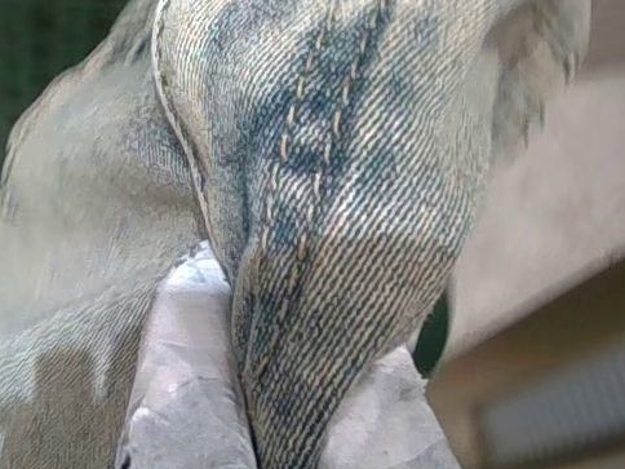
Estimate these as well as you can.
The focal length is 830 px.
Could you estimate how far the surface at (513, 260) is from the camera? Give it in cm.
Approx. 84.0 centimetres
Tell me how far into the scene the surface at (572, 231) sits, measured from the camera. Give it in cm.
Approx. 87.8 centimetres
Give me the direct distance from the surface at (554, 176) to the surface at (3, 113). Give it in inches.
Approx. 21.7 inches
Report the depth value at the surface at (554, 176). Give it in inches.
Approx. 34.9 inches
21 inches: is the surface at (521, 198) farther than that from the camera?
Yes
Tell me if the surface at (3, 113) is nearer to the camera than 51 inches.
Yes
